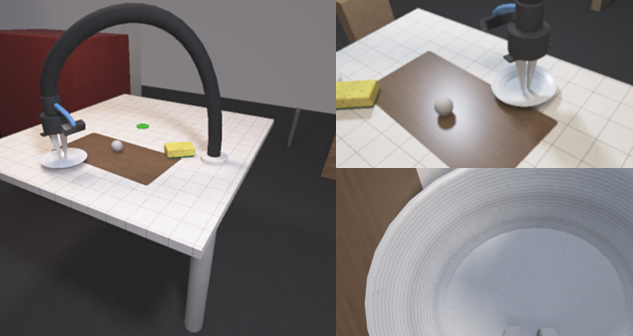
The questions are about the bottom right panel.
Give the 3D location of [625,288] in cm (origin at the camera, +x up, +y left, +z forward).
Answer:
(-1.5, -6.0, 13.0)

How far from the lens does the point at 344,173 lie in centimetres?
12.9

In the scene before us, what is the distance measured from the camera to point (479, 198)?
11.3 cm

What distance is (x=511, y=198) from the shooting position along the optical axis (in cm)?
11.4

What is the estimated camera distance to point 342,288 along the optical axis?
0.148m

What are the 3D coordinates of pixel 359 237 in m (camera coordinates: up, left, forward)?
(0.006, 0.055, 0.138)

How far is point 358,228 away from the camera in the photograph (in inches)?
5.37

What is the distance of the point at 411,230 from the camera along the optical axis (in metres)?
0.117

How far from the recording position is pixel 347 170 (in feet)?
0.420

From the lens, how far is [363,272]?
14.4 cm

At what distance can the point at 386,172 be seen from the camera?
127 mm

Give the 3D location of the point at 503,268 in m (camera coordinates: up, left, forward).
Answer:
(-0.007, -0.008, 0.133)
